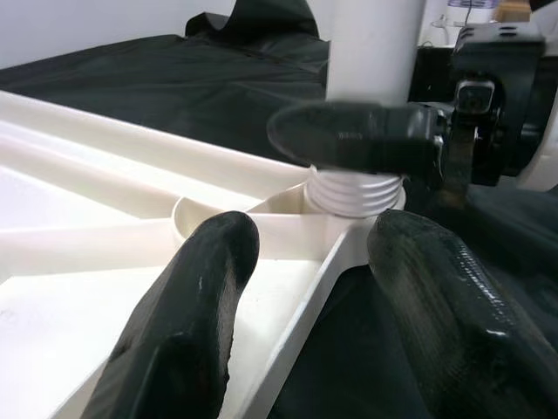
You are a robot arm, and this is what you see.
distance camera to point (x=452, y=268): 6.6 centimeters.
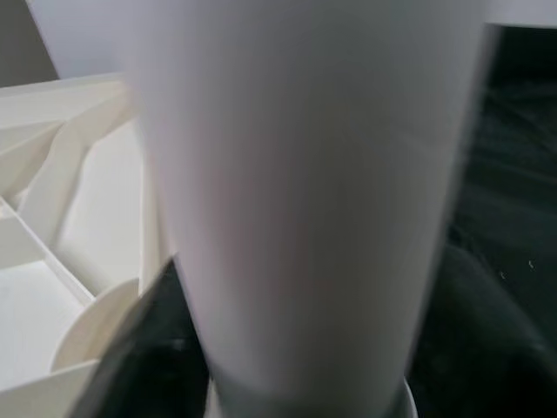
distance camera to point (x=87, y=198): 25.6 centimeters.
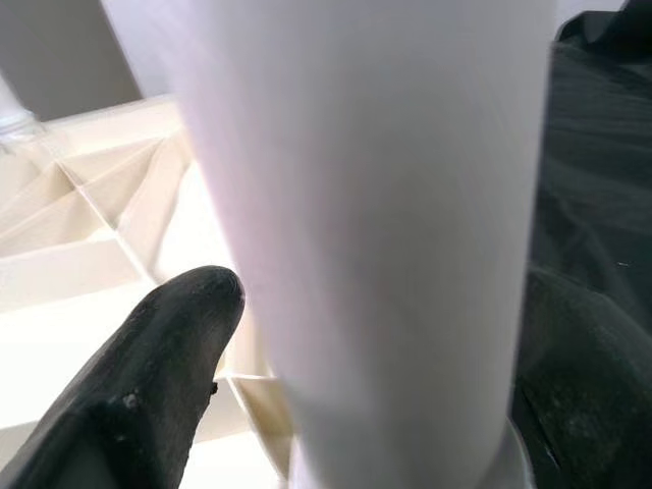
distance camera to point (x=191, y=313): 7.3 centimeters.
